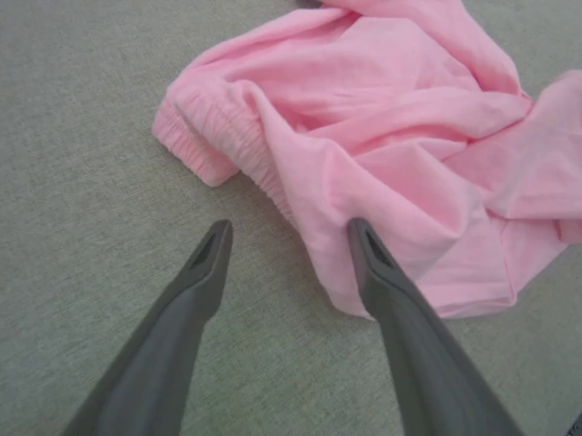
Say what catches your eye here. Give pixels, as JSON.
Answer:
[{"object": "gathered band", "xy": [195, 152]}]

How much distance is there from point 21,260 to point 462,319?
207mm

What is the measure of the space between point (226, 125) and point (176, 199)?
49mm

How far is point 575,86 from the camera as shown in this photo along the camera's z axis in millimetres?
160

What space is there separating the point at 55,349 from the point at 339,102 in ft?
0.523

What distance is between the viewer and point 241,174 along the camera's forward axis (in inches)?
6.10

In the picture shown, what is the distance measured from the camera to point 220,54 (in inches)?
5.91

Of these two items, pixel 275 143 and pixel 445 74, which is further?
pixel 445 74

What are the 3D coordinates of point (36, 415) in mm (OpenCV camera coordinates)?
(-96, 75, 106)

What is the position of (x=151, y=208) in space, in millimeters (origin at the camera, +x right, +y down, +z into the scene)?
(-67, -5, 140)

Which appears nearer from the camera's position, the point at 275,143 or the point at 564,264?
the point at 275,143

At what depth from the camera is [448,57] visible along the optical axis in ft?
0.538

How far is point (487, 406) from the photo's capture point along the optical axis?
0.054m

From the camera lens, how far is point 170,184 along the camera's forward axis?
0.146 meters

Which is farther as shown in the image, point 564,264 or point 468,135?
point 564,264

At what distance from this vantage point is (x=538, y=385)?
15.2cm

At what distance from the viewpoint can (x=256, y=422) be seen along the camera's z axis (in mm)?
120

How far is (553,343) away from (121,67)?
0.944 feet
